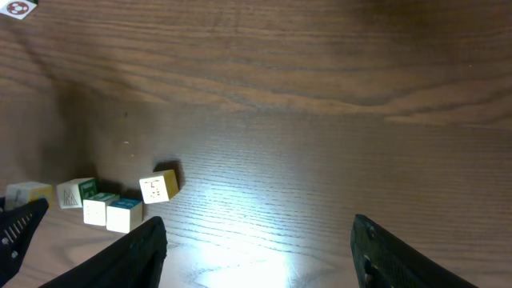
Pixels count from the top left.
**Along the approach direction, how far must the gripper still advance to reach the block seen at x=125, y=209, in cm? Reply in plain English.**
Along the gripper's pointing direction, the block seen at x=125, y=209 lies ahead of the fingertips by 17.1 centimeters.

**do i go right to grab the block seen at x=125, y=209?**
No

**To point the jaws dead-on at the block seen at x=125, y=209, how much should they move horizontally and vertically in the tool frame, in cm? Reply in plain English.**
The sideways and vertical offset from the gripper's axis to the block seen at x=125, y=209 is 15.2 centimeters to the left and 12.6 centimeters down.

